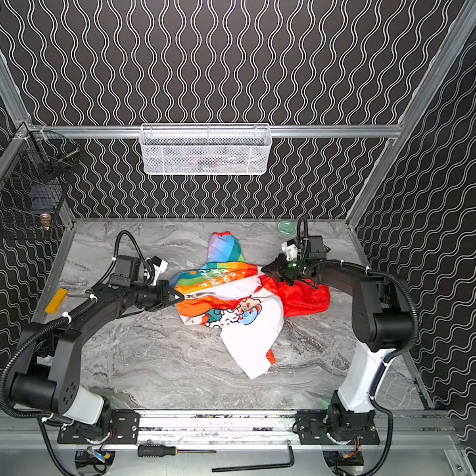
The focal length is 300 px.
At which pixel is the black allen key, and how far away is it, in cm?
(291, 448), 72.4 cm
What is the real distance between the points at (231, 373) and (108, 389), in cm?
34.5
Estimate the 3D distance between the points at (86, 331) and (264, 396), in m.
0.538
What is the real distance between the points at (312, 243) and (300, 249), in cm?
3.7
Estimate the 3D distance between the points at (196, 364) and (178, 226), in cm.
55.5
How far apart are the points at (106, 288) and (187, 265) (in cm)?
44.9
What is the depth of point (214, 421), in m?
0.771
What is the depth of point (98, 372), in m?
0.850
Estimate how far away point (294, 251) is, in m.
0.954
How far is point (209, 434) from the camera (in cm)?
75.1
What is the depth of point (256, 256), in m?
1.103
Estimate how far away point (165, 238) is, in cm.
116.8
